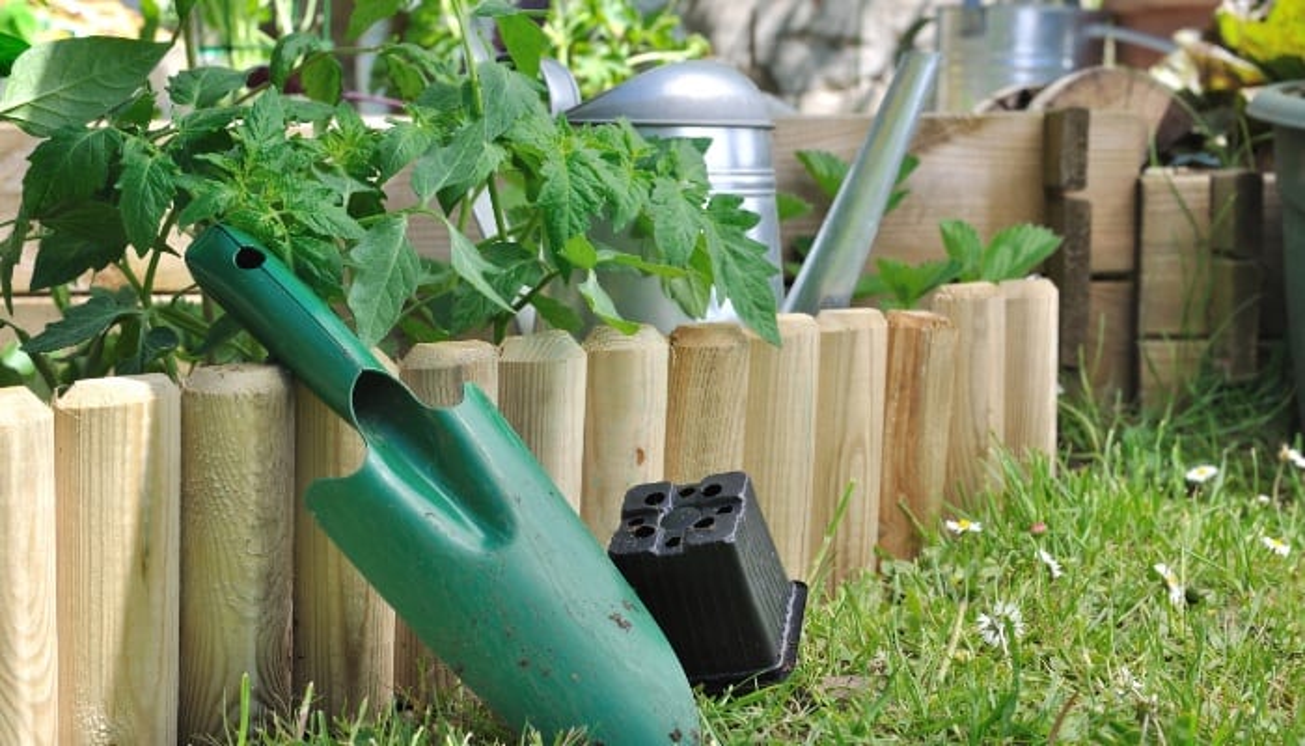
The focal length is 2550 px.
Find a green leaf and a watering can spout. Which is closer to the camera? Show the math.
Green leaf: pixel (741, 265), depth ≈ 148.8 cm
Watering can spout: pixel (864, 194), depth ≈ 176.7 cm
Compare the depths: 148.8 < 176.7
Closer: green leaf
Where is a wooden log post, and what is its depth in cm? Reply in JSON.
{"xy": [235, 545], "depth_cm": 137.1}
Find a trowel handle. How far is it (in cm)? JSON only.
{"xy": [280, 314], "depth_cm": 134.7}
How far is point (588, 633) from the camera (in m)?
1.338
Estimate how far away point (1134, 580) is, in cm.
160.3
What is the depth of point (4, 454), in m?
1.260
